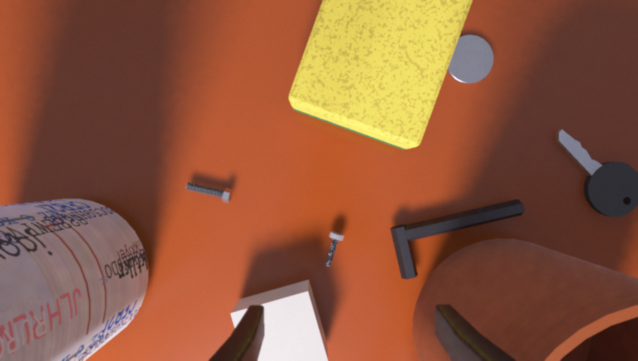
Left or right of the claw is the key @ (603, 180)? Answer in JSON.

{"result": "right"}

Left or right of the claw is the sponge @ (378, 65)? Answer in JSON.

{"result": "right"}

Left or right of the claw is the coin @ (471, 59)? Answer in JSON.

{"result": "right"}

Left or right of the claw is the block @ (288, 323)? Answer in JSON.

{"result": "left"}

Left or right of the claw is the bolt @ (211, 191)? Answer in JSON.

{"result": "left"}

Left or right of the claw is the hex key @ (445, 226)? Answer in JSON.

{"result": "right"}

